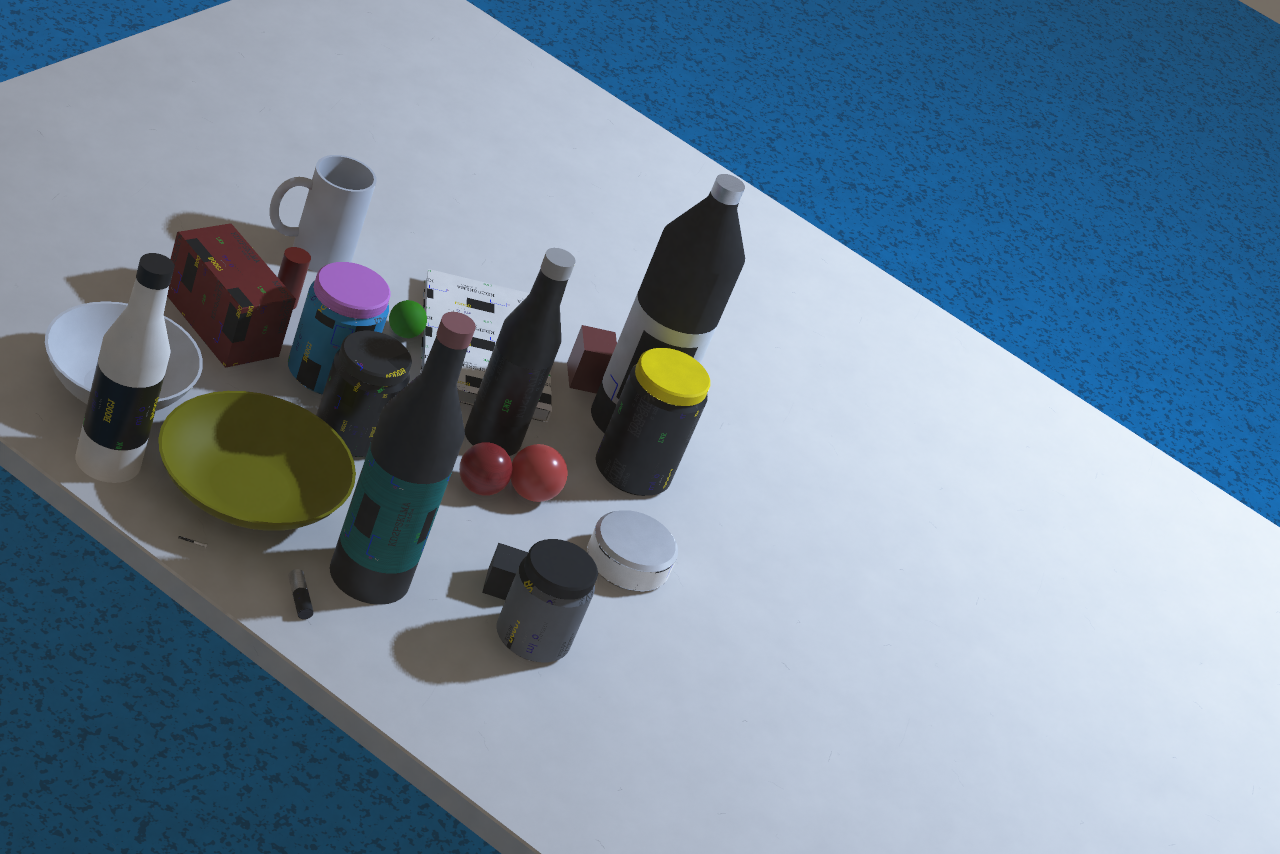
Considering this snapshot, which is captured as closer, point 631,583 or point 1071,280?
point 631,583

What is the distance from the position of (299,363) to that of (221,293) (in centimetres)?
10.3

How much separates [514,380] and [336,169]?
14.07 inches

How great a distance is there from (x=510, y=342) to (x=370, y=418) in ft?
0.508

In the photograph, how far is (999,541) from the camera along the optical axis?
248.7cm

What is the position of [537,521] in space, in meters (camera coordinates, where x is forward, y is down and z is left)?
(2.261, 0.093, 0.101)

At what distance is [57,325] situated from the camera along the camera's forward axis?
7.167 ft

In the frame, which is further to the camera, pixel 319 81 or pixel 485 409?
pixel 319 81

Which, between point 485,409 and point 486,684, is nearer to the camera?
point 486,684

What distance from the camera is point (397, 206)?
102.46 inches

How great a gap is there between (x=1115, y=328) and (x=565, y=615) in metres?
2.863

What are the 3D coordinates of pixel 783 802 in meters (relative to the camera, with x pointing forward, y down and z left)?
(2.073, 0.338, -0.129)

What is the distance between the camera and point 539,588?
205.5cm

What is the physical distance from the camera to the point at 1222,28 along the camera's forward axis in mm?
6111

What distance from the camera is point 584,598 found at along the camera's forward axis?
2.072m

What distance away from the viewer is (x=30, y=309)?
7.404 feet

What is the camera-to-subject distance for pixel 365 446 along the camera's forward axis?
7.325 ft
